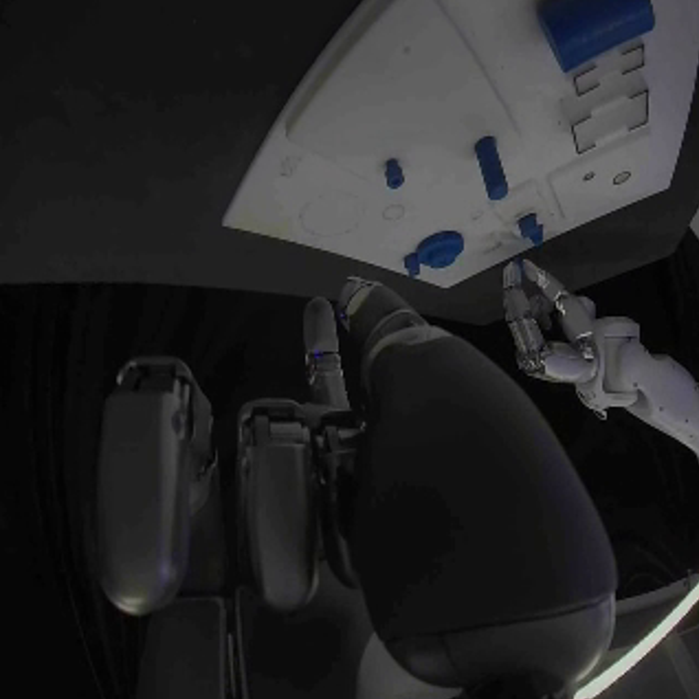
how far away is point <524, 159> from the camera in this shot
21.8 cm
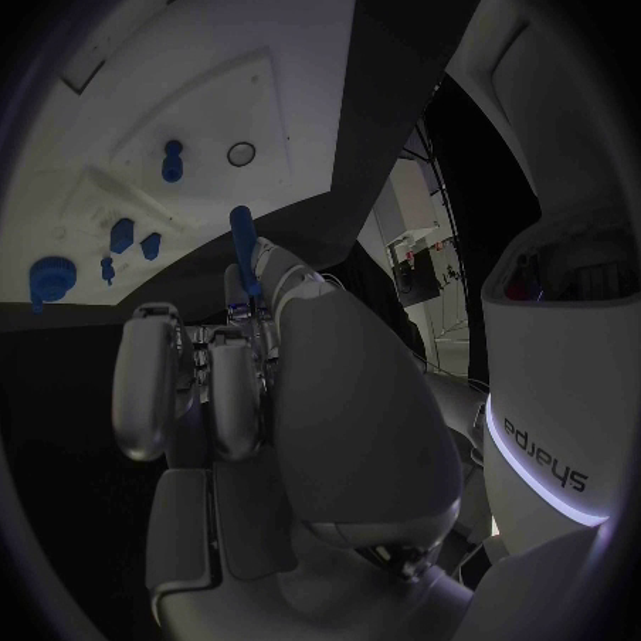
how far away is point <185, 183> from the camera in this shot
11.3 cm
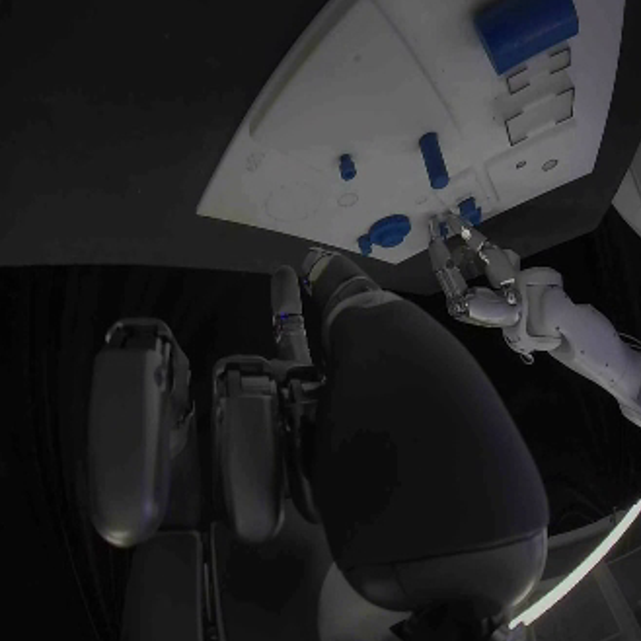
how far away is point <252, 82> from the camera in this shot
14.5 cm
